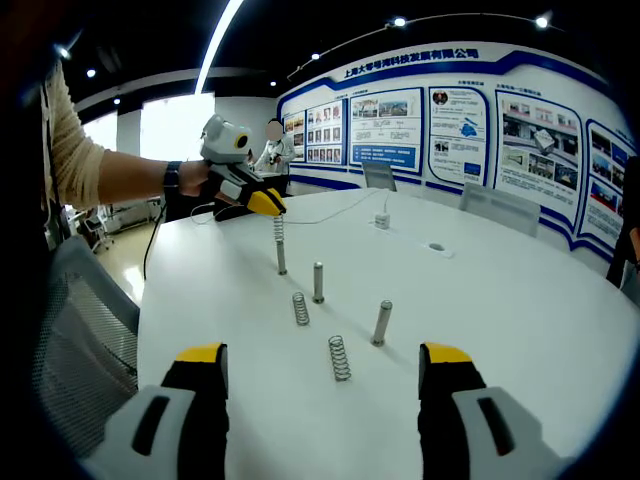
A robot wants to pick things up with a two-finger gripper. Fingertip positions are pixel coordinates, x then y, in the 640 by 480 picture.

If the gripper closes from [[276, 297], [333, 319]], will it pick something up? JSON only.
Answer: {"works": false, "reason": "slips"}

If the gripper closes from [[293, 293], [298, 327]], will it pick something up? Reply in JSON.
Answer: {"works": true}

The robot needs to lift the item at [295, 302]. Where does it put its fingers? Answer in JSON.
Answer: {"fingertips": [[297, 289], [310, 332]]}

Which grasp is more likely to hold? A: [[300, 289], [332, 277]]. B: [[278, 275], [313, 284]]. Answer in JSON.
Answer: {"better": "A", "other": "finger_hits_object"}

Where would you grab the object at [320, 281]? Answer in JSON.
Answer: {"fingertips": [[298, 284], [338, 284]]}

